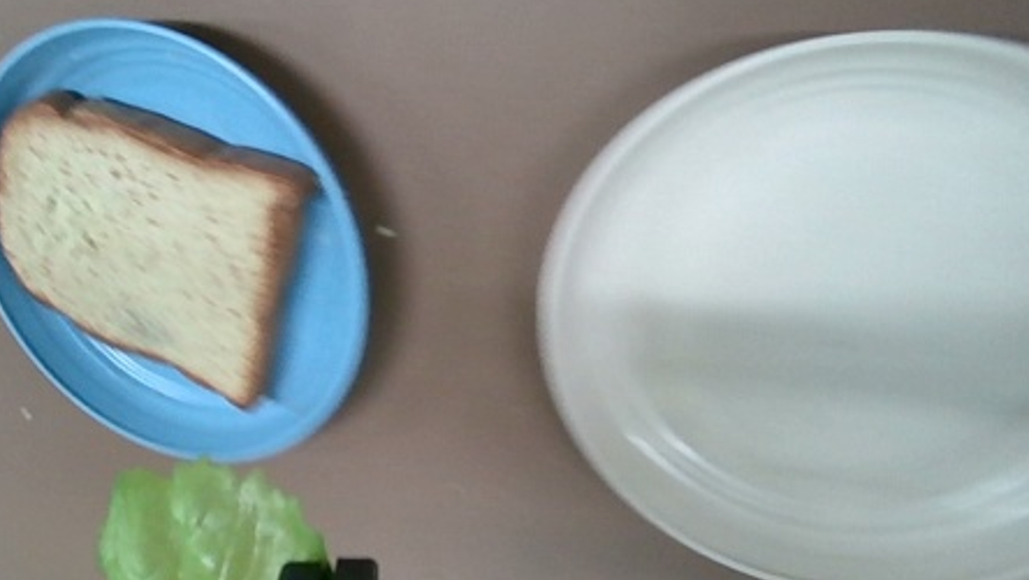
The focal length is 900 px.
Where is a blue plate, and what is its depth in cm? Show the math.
Location: (147, 66)
Endpoints: (19, 45), (310, 433)
Span in pixels = √((310 - 19)² + (433 - 45)²) = 485 px
Physical span ≈ 22.1 cm
Distance from the camera = focal length · physical span / span in pixels = 900 · 22.1 / 485 = 41.0 cm
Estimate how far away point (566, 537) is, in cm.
41.1
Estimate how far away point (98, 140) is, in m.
0.39
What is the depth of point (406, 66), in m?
0.35
